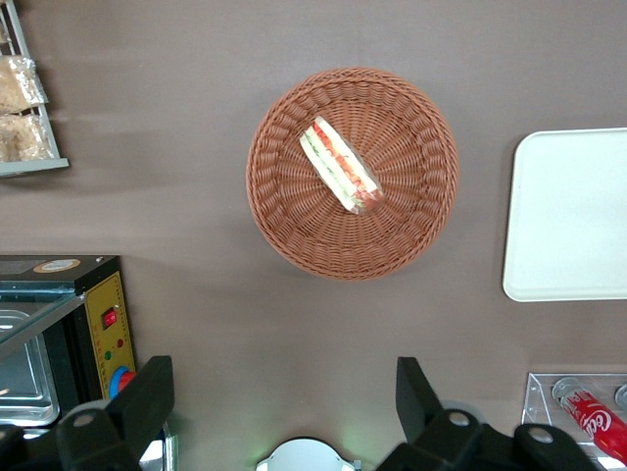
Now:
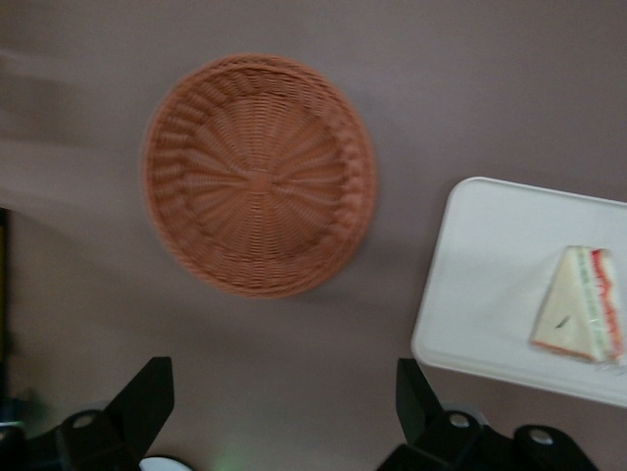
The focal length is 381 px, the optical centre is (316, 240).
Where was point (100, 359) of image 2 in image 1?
[226, 368]
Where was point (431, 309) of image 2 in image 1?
[514, 255]
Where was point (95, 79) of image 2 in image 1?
[179, 122]
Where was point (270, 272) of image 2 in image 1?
[373, 254]
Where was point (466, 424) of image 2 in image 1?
on the gripper
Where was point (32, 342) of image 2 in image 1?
hidden
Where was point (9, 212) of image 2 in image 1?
[121, 257]
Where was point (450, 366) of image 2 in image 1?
[539, 299]
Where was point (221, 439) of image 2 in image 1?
[347, 411]
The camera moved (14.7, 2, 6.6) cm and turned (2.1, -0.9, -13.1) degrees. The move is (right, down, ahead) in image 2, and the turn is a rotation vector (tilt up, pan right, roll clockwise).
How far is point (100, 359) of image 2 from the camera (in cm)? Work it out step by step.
In image 1: (226, 368)
Lens distortion: small
Without the rotation = (226, 368) rotated by (-2.1, 0.9, 13.1) degrees = (203, 360)
Parallax in x = 203 − 100 = 103 px
Pixels from centre = 203 − 316 = -113 px
Depth = (focal length × move right − pixels from centre × move ahead) ÷ parallax = (381 × 14.7 − (-113) × 6.6) ÷ 103 = (5600.7 − (-745.8)) ÷ 103 = 6346.5 ÷ 103 = 61.6 cm
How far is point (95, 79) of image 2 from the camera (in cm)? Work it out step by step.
In image 1: (179, 122)
Lens distortion: small
Without the rotation = (179, 122) rotated by (-2.1, 0.9, 13.1) degrees = (215, 111)
Parallax in x = 215 − 95 = 120 px
Pixels from centre = 215 − 316 = -101 px
Depth = (focal length × move right − pixels from centre × move ahead) ÷ parallax = (381 × 14.7 − (-101) × 6.6) ÷ 120 = (5600.7 − (-666.6)) ÷ 120 = 6267.3 ÷ 120 = 52.2 cm
